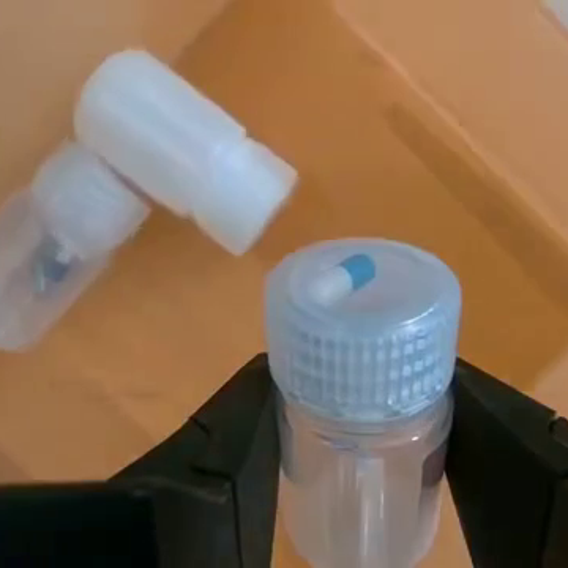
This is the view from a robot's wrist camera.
1. depth of the white bottle located at <166, 150>
I'd estimate 133 mm.
2. Using depth, how far is the cap located at <362, 292> from the white bottle located at <166, 150>?
The distance is about 79 mm.
3. Measure the width of the cap located at <362, 292> from the image.
Close to 29 mm.
4. How far is the cap located at <362, 292> from where the picture was taken?
The cap located at <362, 292> sits about 79 mm away.
